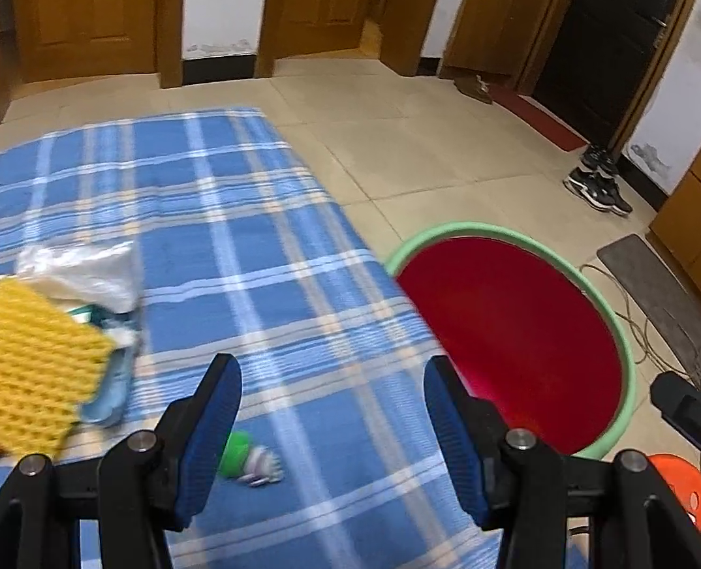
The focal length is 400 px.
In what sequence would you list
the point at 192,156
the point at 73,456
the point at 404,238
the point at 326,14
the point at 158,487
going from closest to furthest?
the point at 158,487
the point at 73,456
the point at 192,156
the point at 404,238
the point at 326,14

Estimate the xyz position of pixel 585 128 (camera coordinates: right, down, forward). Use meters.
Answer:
(1.585, -1.012, 2.213)

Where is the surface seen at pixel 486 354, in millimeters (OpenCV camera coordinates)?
(170, 89, 479)

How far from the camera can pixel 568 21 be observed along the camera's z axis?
6.611 feet

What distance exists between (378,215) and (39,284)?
3.605 feet

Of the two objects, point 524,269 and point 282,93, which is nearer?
point 524,269

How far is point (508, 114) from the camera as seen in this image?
6.877 ft

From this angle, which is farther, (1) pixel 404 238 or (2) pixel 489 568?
(1) pixel 404 238

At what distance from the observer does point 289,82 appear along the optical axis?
5.654 ft

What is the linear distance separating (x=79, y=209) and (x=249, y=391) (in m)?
0.200

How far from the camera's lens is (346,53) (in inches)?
85.15

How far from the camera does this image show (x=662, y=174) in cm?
173.7

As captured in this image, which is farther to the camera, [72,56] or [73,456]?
[72,56]

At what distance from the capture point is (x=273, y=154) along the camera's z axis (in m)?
0.351

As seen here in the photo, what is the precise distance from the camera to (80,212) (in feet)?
0.841

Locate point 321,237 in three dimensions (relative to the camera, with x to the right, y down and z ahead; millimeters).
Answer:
(-21, -34, 295)

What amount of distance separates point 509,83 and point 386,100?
4.254 ft

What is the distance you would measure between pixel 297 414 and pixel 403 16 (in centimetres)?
241.6

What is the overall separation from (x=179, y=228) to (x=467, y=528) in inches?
10.58

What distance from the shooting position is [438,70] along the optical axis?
218.3cm

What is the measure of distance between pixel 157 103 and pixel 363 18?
4.848 feet

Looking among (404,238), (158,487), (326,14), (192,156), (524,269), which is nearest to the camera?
(158,487)

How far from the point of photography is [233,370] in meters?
0.114
